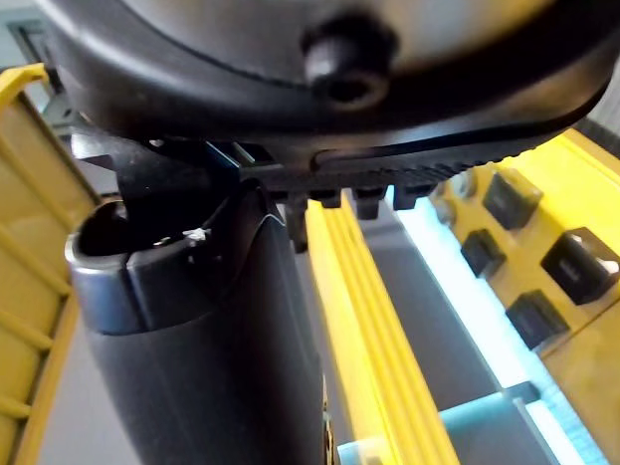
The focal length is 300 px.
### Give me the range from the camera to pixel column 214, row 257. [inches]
2.1

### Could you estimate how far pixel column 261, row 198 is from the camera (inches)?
2.8

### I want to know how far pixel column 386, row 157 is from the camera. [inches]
2.8

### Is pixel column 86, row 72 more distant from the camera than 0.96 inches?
Yes.

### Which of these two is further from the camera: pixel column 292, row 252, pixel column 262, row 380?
pixel column 292, row 252

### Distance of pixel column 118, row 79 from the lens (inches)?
2.1

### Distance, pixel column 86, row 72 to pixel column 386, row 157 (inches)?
2.4

